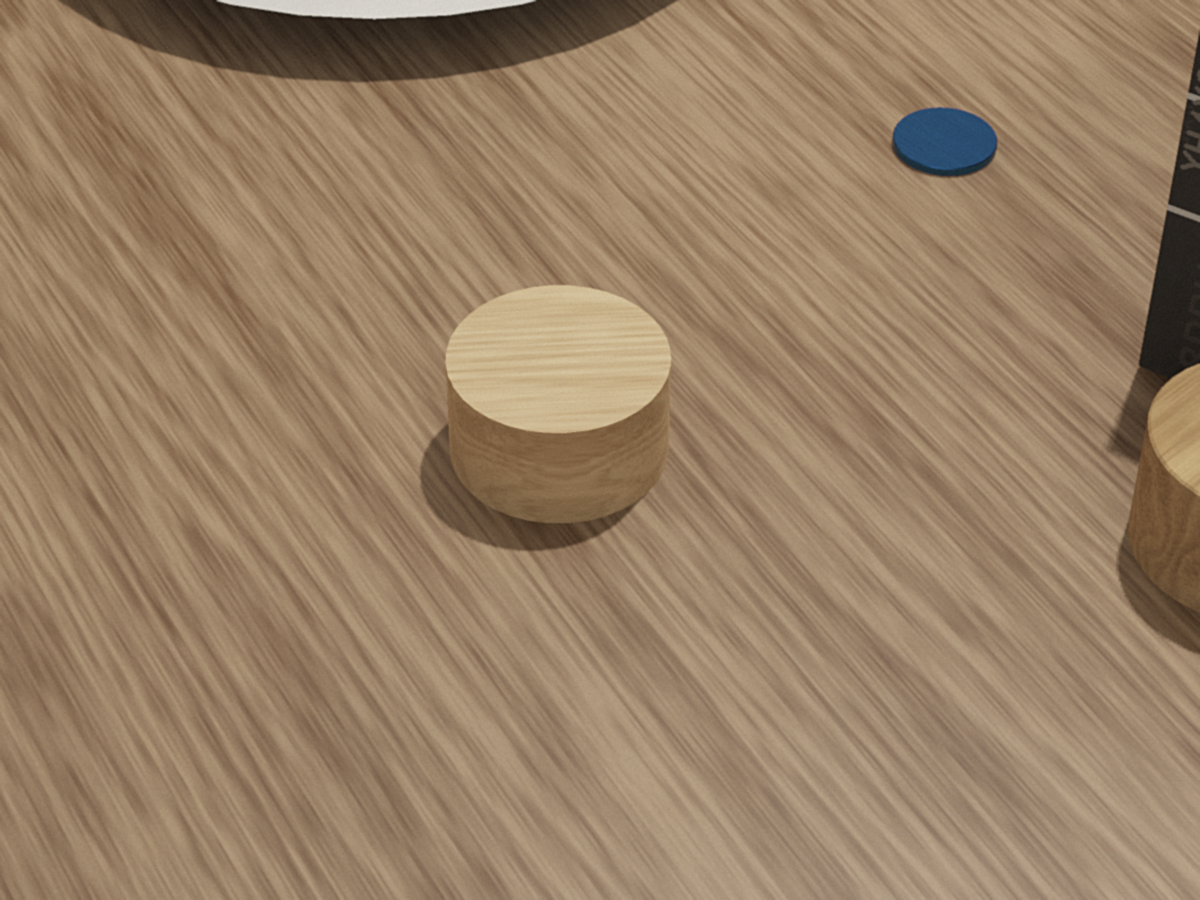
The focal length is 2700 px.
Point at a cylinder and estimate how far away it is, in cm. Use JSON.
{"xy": [558, 403], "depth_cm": 45.6}
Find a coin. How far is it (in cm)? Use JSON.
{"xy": [944, 141], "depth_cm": 54.2}
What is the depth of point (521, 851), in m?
0.412
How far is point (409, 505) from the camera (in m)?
0.468
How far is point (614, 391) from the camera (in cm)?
45.8
